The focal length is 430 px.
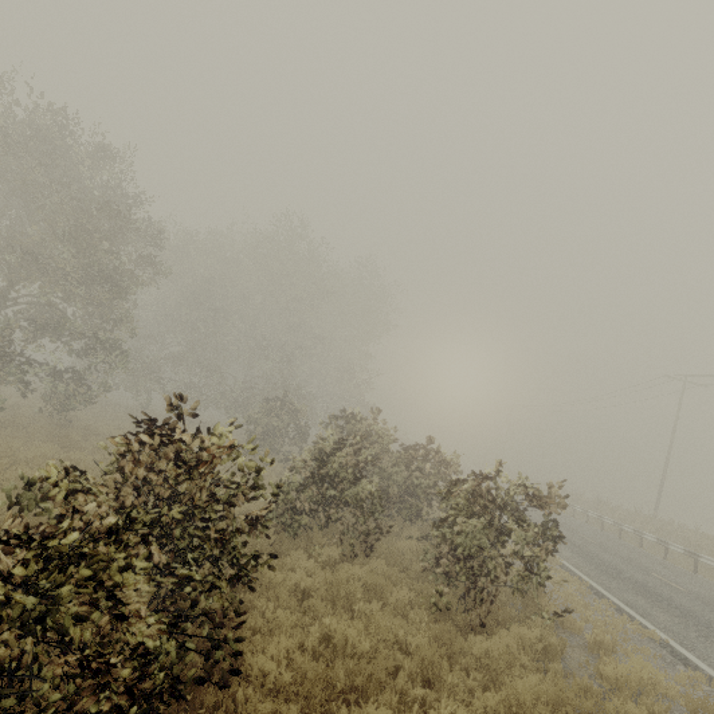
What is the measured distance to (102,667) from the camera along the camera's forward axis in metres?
2.64

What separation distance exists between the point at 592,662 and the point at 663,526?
2285 cm

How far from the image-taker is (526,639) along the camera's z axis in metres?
6.71

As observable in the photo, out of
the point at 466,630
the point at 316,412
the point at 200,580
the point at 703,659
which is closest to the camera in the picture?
the point at 200,580

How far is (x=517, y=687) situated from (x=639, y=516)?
89.4ft

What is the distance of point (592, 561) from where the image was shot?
14.9 meters

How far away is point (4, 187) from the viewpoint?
19144mm

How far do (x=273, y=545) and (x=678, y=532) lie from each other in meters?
27.1

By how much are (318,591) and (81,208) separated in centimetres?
1593

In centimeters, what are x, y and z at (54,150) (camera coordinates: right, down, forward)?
(-1071, -726, 1573)

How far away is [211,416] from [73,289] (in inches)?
1260

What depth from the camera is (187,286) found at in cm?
3096

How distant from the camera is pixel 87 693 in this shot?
262 centimetres

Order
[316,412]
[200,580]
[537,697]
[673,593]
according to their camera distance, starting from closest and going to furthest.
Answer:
[200,580] < [537,697] < [673,593] < [316,412]

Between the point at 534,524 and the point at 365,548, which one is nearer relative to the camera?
the point at 534,524

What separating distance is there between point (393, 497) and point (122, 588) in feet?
32.9

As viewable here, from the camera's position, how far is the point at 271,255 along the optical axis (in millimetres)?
32711

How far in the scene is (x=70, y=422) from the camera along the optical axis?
17793mm

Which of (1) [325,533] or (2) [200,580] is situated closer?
(2) [200,580]

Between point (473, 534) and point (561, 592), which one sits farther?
point (561, 592)

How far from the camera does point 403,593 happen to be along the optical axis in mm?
7389

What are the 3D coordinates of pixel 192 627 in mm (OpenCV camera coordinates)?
(-2139, 3543, 5568)
